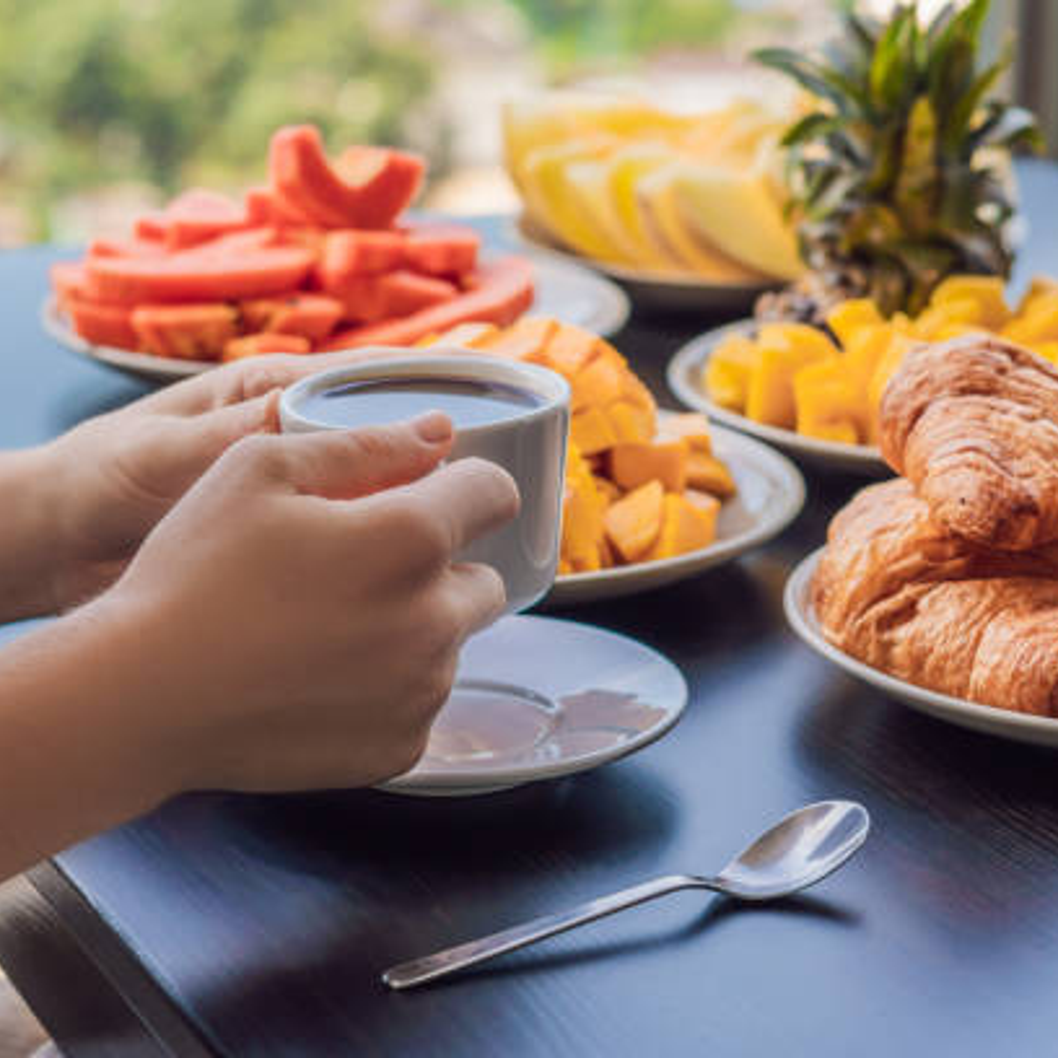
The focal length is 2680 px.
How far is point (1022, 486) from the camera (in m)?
0.79
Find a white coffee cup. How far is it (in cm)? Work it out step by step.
Position in the image: (488, 442)
Edge pixels: (361, 351), (561, 517)
Size in the image = √((561 − 361)² + (517 − 351)²) = 260 px
Actual size ≈ 7.3 cm
Distance = focal length × actual size ÷ size in the image = 2680 × 7.3 ÷ 260 = 75.2 cm
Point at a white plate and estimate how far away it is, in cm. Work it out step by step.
Position in the image: (548, 302)
Edge pixels: (60, 343), (626, 296)
Size in the image = √((626 − 60)² + (343 − 296)²) = 568 px
Actual size ≈ 25.8 cm
Distance = focal length × actual size ÷ size in the image = 2680 × 25.8 ÷ 568 = 121.7 cm
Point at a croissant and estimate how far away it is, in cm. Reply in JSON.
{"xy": [971, 608], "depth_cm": 79.2}
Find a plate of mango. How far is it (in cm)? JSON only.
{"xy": [872, 348], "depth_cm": 101.3}
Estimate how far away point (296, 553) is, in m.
0.69
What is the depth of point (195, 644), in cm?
68.9
